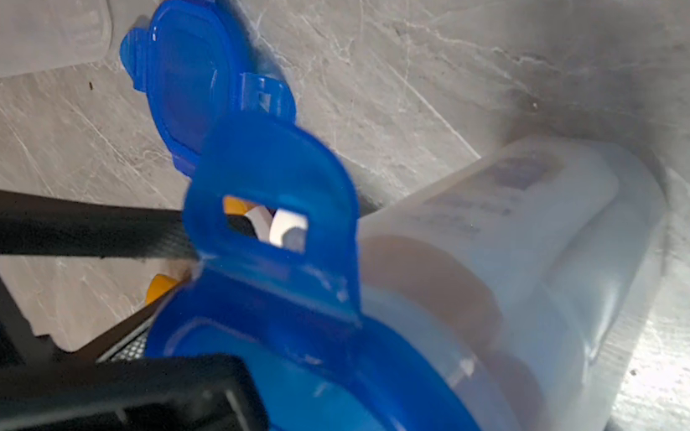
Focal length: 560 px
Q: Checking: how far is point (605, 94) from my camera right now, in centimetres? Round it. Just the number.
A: 18
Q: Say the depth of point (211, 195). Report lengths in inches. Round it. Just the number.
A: 4
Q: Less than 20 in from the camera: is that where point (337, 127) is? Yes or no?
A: Yes.
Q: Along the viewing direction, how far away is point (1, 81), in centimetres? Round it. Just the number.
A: 46
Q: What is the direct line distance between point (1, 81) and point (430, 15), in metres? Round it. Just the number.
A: 0.39
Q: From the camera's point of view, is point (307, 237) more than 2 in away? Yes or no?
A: Yes.
